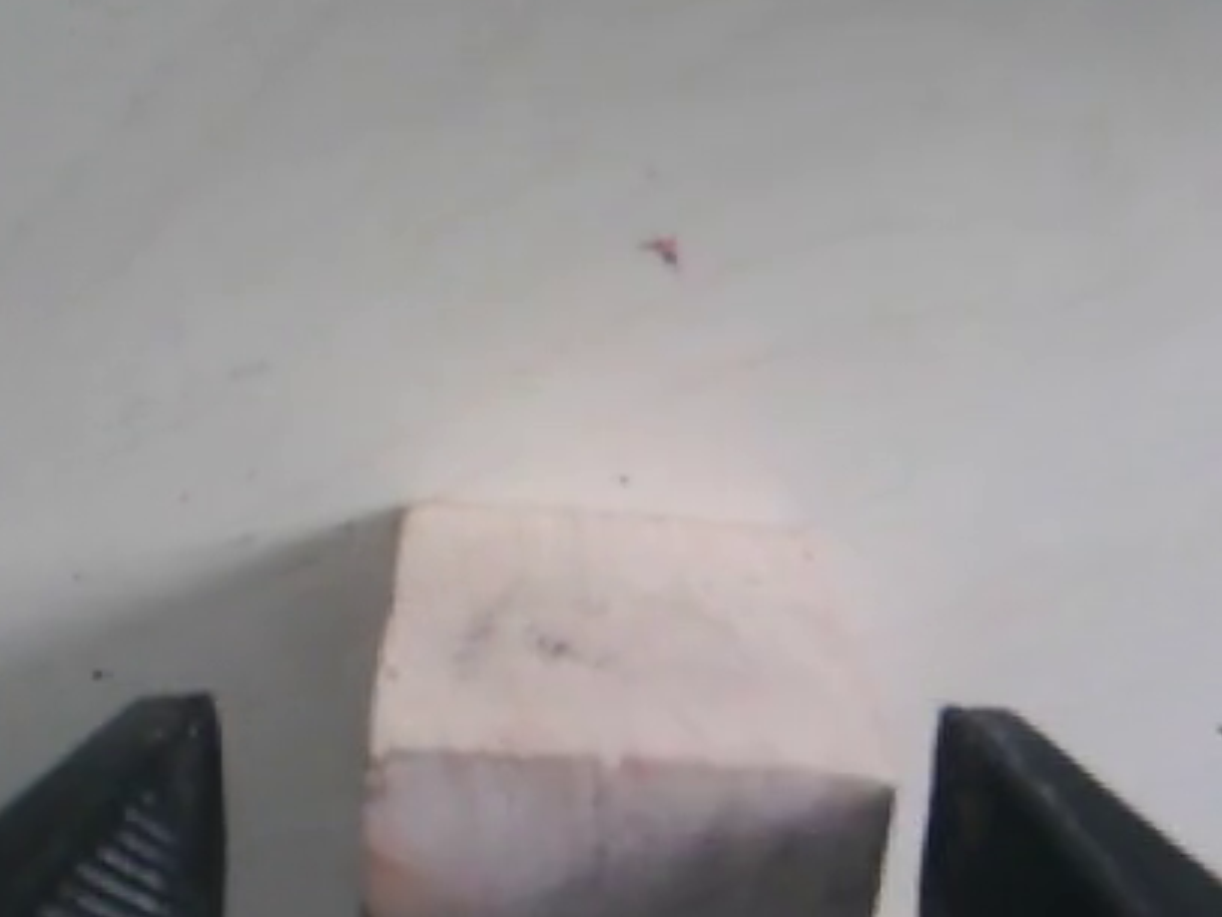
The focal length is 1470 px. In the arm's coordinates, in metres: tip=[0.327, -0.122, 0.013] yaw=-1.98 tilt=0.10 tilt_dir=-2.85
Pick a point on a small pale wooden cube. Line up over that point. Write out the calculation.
Small pale wooden cube: at (630, 786)
Spot straight below the gripper: (595, 812)
Offset right in the image ~ 0.002 m
Offset up in the image ~ 0.012 m
Image right, in the arm's axes = (cos(yaw), sin(yaw)) = (cos(-1.98), sin(-1.98)) = (-0.398, -0.917)
Image up, in the arm's axes = (-sin(yaw), cos(yaw)) = (0.917, -0.398)
Move = offset right * image right + offset up * image up = 0.002 * (-0.398, -0.917) + 0.012 * (0.917, -0.398) = (0.010, -0.007) m
New position = tip + move = (0.327, -0.122) + (0.010, -0.007) = (0.337, -0.129) m
Length of the move = sqrt(0.010**2 + (-0.007)**2) = 0.012 m
Lined up before moving (within 0.02 m)? 0.012 < 0.02, so yes
